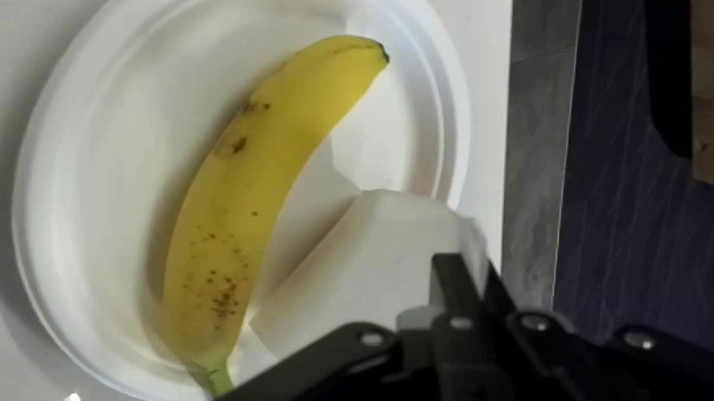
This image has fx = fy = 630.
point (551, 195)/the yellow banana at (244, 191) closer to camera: The yellow banana at (244, 191)
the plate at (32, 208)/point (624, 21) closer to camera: The plate at (32, 208)
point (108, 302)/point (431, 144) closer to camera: Point (108, 302)
